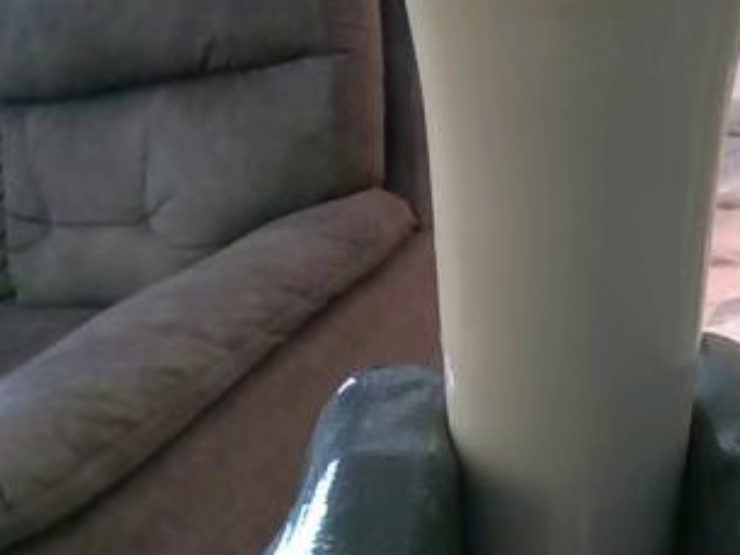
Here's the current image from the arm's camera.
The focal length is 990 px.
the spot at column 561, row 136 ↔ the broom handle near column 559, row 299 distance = 0.5 inches
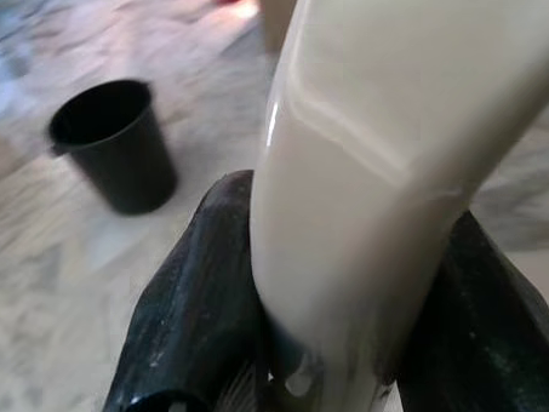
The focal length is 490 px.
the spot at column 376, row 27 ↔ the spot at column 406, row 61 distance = 0.3 inches
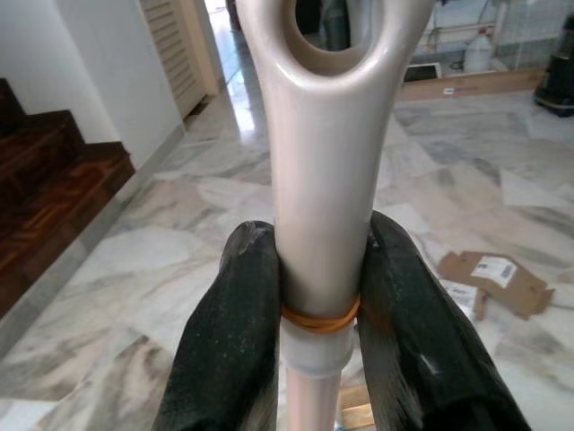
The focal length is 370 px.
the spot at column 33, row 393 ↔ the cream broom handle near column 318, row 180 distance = 48.7 inches
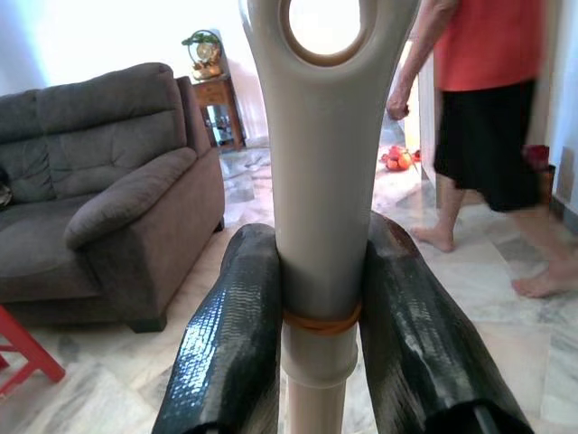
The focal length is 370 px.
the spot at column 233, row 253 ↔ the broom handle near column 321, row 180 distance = 1.1 inches
